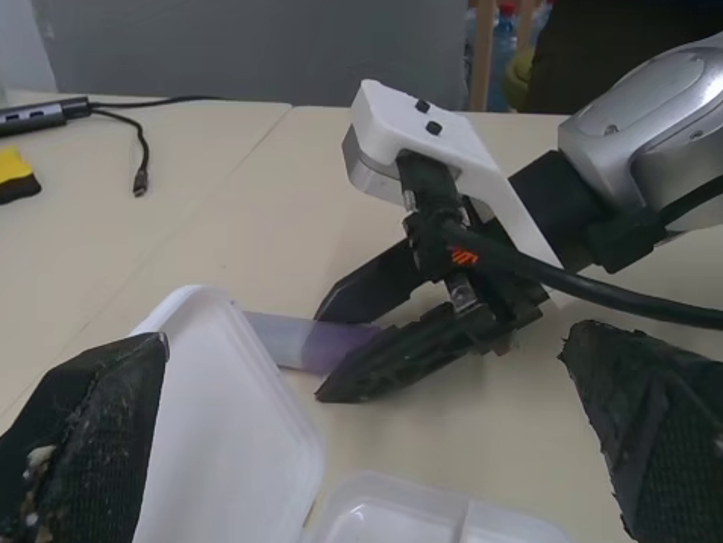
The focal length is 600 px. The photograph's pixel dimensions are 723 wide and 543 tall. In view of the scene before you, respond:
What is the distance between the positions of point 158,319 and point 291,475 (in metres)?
0.084

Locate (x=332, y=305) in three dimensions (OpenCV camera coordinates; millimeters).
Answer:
(-14, 16, 281)

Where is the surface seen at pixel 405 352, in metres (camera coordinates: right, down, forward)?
(0.017, 0.033, 0.239)

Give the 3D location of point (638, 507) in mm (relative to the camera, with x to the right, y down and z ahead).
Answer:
(38, 32, 82)

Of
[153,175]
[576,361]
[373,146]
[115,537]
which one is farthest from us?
[153,175]

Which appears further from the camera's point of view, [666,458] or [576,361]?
[576,361]

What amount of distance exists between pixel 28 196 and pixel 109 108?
18.8 centimetres

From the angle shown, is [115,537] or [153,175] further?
[153,175]

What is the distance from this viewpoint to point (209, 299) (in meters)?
0.180

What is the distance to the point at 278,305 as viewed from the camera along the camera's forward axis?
0.311m

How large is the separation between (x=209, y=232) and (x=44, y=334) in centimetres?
12.1

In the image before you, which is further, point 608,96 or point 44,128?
point 44,128

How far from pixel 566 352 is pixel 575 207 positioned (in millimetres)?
132

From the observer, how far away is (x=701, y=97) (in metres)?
0.211

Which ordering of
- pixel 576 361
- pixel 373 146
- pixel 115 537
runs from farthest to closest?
pixel 373 146, pixel 576 361, pixel 115 537

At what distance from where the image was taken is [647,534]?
0.080 m

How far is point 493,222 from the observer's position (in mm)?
228

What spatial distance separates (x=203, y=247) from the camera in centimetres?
37.0

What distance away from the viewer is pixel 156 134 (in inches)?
20.85

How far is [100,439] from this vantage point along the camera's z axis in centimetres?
6.9

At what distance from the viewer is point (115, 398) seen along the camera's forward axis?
7.6 cm

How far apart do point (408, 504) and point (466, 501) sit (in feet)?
0.068

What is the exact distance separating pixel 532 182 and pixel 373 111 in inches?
2.87
